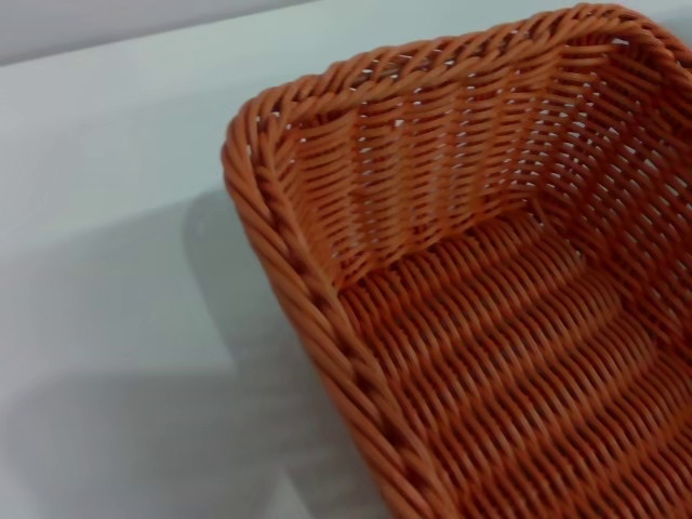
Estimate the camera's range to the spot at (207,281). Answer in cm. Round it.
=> roughly 32 centimetres
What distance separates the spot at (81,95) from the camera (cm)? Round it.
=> roughly 38 centimetres
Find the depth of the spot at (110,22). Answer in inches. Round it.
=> roughly 15 inches
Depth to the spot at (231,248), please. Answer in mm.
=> roughly 334 millimetres
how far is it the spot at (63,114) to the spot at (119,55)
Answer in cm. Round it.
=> roughly 5 centimetres
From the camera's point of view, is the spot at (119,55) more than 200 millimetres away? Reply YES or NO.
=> YES
